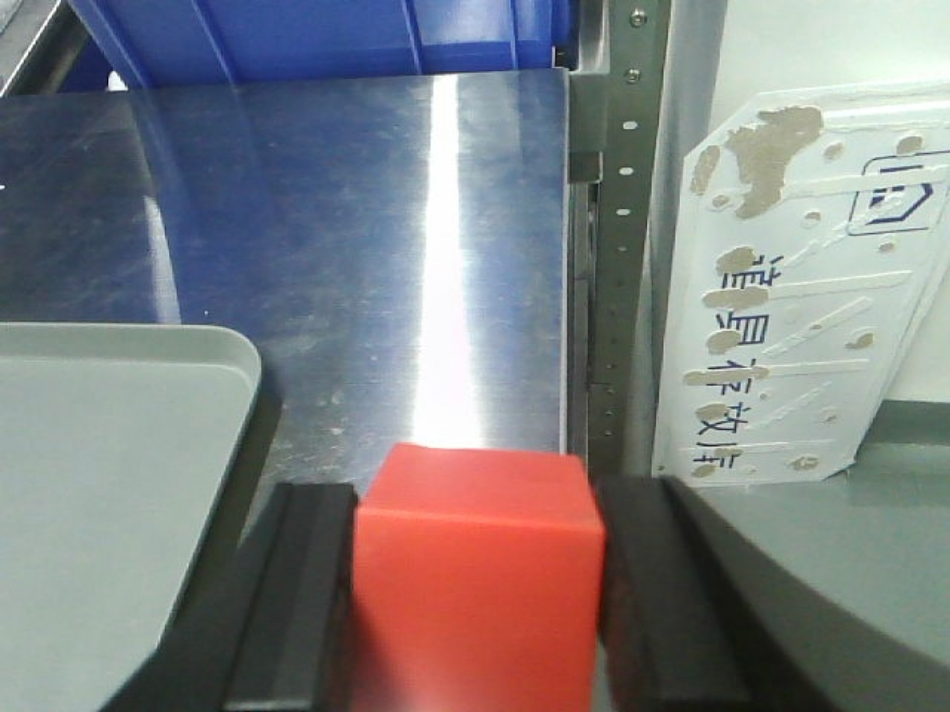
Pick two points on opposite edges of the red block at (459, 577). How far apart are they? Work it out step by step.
Physical size ~ 3.3 cm
Edge pixels: (354, 577), (601, 577)
Size in pixels = 601 - 354 = 247 px
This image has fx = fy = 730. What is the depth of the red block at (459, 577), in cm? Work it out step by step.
Depth = focal length * physical size / size in pixels = 730 * 3.3 / 247 = 9.8 cm
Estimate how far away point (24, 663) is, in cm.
26.3
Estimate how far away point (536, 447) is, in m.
0.303
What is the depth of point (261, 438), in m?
0.315
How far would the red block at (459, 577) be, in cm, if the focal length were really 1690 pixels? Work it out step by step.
Depth = focal length * physical size / size in pixels = 1690 * 3.3 / 247 = 22.6 cm
